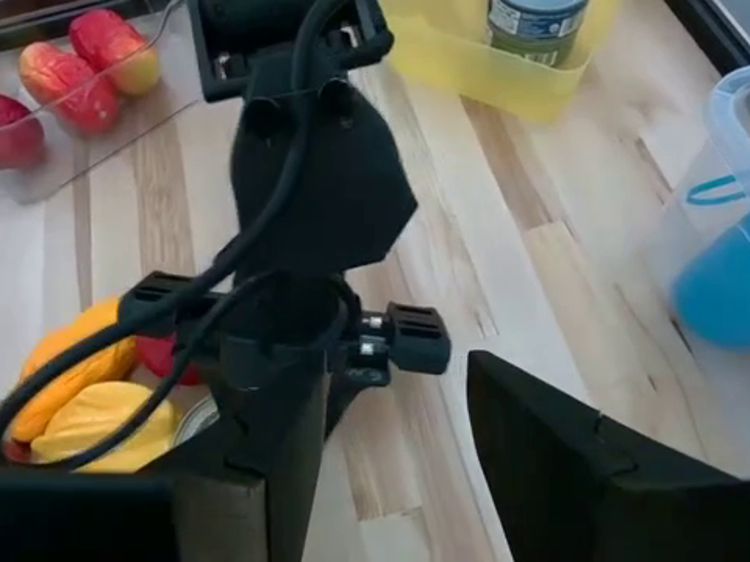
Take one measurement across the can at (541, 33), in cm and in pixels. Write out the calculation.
Real size ≈ 7.2 cm
Opposite edges: (491, 33), (577, 33)
Size in the image = 577 - 491 = 86 px
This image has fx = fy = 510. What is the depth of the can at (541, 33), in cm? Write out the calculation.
Depth = focal length * real size / size in the image = 510 * 7.2 / 86 = 42.7 cm
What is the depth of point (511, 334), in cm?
37.5
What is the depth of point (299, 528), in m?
0.08
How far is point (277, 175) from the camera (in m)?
0.17
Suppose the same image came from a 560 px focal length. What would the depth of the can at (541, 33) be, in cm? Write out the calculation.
Depth = focal length * real size / size in the image = 560 * 7.2 / 86 = 46.9 cm
